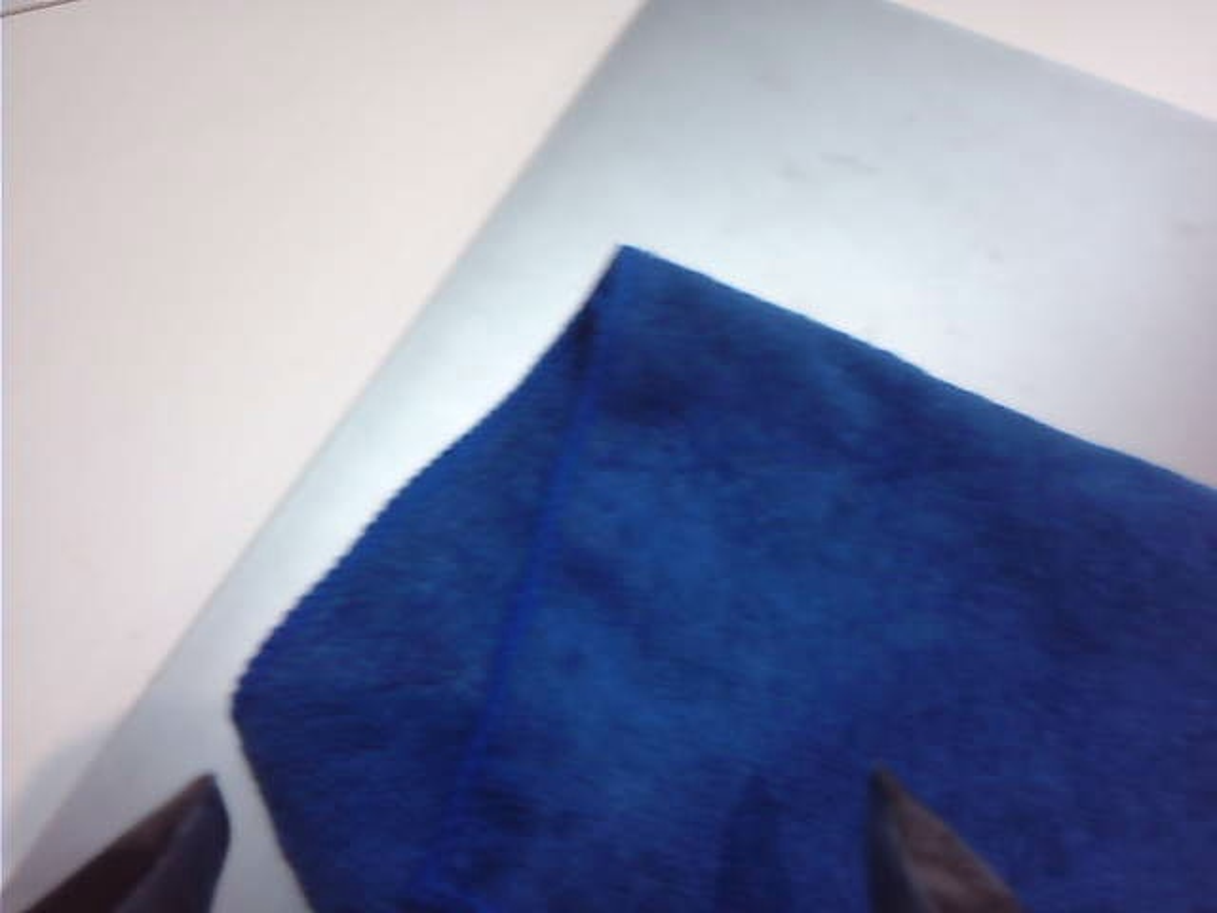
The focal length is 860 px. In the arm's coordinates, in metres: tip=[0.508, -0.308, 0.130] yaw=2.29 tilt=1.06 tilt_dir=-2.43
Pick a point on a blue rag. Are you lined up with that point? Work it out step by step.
Blue rag: at (736, 565)
Going straight down, the gripper lands at: (551, 859)
Error right in the image ≈ 0.031 m
Error up in the image ≈ 0.050 m
Image right, in the arm's axes = (cos(yaw), sin(yaw)) = (cos(2.29), sin(2.29)) = (-0.659, 0.752)
Image up, in the arm's axes = (-sin(yaw), cos(yaw)) = (-0.752, -0.659)
Move = error right × image right + error up × image up = 0.031 × (-0.659, 0.752) + 0.050 × (-0.752, -0.659) = (-0.058, -0.010) m
New position = tip + move = (0.508, -0.308) + (-0.058, -0.010) = (0.450, -0.318) m
Length of the move = √((-0.058)² + (-0.010)²) = 0.059 m
Lined up (within 0.02 m)? 0.059 ≥ 0.02, so no
